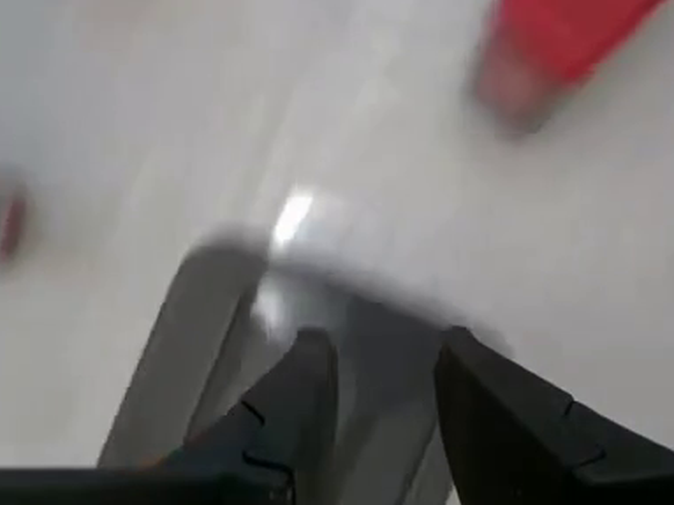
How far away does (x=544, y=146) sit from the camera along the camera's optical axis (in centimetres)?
30.4

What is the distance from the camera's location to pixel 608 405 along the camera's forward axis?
0.292 metres

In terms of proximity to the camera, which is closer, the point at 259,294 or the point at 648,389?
the point at 259,294

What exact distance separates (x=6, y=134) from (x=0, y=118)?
0.40 inches

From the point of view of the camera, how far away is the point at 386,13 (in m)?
0.315

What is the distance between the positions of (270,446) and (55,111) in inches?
12.70

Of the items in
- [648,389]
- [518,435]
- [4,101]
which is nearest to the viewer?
[518,435]

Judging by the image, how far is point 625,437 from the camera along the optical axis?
64mm

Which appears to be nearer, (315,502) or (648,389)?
(315,502)

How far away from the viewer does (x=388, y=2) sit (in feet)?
1.035

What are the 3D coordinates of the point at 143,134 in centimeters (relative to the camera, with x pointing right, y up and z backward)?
(-11.0, 6.7, -32.1)

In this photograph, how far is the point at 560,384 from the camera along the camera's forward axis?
0.967ft

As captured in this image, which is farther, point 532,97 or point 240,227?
point 240,227

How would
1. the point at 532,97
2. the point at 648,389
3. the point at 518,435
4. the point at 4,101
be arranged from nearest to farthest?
the point at 518,435 < the point at 532,97 < the point at 648,389 < the point at 4,101

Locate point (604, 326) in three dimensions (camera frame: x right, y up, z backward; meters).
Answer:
(0.138, -0.038, -0.295)

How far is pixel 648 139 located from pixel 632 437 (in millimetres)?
281

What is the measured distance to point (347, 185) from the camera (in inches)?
12.20

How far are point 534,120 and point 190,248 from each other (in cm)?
19.2

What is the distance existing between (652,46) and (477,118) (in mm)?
99

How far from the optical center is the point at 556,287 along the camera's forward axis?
29.8cm

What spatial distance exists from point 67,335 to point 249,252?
145mm

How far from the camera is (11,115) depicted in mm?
328

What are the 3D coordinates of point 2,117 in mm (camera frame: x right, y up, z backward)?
(-195, 79, -328)
